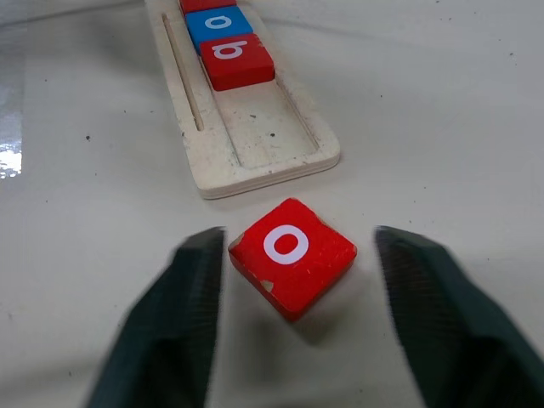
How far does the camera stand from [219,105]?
158 millimetres

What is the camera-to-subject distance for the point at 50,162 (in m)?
0.14

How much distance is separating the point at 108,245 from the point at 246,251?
0.171ft

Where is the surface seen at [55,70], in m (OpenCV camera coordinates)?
(-0.118, -0.073, 0.182)

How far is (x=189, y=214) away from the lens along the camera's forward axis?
127 mm

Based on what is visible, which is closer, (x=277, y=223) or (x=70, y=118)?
(x=277, y=223)

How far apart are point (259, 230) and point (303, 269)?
0.065 feet

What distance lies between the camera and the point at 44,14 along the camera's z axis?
22.0cm

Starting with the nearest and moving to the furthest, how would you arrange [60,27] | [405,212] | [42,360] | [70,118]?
1. [42,360]
2. [405,212]
3. [70,118]
4. [60,27]

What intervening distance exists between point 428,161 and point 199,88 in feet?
0.36

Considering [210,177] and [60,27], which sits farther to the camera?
[60,27]

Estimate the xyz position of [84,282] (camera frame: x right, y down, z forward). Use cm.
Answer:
(-6.2, 2.6, 11.2)

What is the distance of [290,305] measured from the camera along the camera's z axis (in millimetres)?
97

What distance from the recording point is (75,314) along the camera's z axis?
0.11 metres

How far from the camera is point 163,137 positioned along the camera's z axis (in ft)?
0.50

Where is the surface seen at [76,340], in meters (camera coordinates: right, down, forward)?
(-0.059, 0.042, 0.101)

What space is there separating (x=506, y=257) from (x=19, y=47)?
26.9 centimetres

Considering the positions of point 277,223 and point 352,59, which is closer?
point 277,223

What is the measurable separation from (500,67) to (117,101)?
207 mm

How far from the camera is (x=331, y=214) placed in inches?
5.01

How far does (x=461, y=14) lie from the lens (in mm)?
221

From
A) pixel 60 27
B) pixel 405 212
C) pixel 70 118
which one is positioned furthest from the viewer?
pixel 60 27

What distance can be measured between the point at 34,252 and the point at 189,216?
0.06 meters
